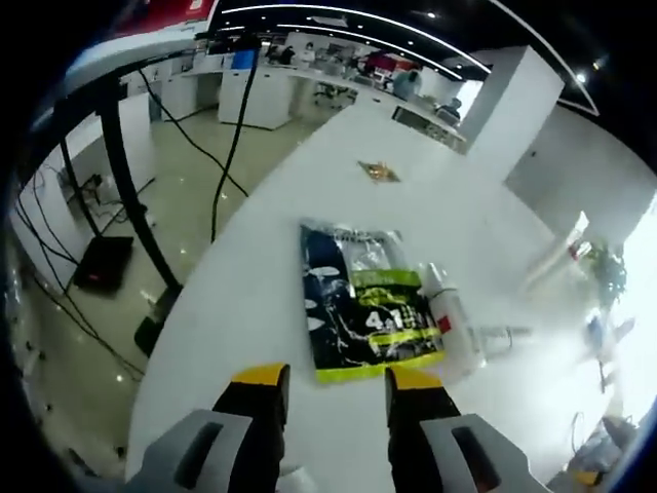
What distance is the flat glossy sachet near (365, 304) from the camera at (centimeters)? 17.9
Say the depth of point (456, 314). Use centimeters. 17.2
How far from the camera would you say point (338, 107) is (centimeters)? 331.8
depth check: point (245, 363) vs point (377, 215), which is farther point (377, 215)
